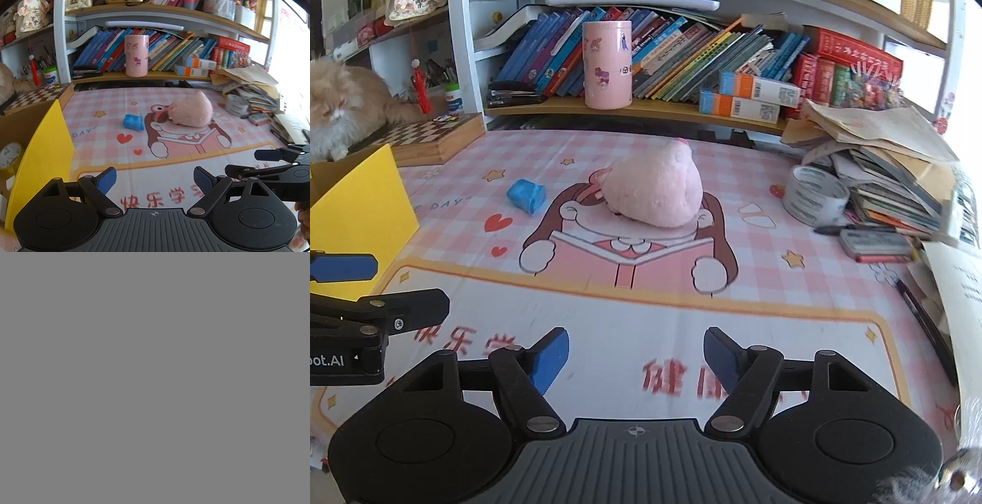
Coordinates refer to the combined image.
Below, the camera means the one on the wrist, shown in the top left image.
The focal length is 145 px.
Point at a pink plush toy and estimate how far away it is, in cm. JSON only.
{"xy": [191, 112], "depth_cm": 31.8}
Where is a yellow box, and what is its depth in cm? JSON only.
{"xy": [41, 153], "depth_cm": 13.9}
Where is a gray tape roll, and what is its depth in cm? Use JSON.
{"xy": [236, 105], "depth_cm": 40.2}
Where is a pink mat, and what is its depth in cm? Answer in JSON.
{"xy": [174, 168], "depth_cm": 25.6}
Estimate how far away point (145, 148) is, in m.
0.290
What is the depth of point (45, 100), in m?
0.345
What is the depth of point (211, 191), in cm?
7.5
